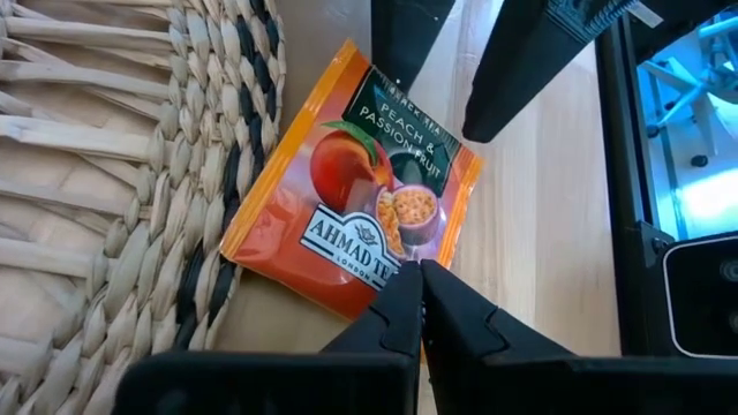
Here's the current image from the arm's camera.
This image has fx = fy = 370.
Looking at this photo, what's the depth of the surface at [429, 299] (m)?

0.084 m

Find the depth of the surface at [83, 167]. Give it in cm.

8.4 cm

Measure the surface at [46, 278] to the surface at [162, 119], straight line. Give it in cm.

4.2 cm

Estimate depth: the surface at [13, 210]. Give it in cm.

7.6 cm

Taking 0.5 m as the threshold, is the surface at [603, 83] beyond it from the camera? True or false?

false

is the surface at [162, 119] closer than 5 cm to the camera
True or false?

false

